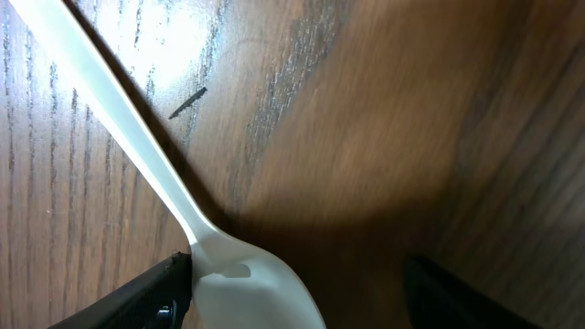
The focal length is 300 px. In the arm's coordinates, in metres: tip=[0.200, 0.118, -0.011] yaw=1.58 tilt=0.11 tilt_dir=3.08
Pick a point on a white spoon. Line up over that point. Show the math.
White spoon: pixel (250, 293)
Spot straight below the gripper: (291, 269)
Error right in the image ≈ -0.014 m
Error up in the image ≈ -0.010 m
Image right, in the arm's axes = (cos(yaw), sin(yaw)) = (cos(1.58), sin(1.58)) = (-0.009, 1.000)
Image up, in the arm's axes = (-sin(yaw), cos(yaw)) = (-1.000, -0.009)
Move = error right × image right + error up × image up = -0.014 × (-0.009, 1.000) + (-0.010) × (-1.000, -0.009) = (0.010, -0.014) m
Target = tip + move = (0.200, 0.118) + (0.010, -0.014) = (0.210, 0.104) m
Distance to move = √(0.010² + (-0.014)²) = 0.017 m
Already lined up (within 0.02 m)? 0.017 < 0.02, so yes
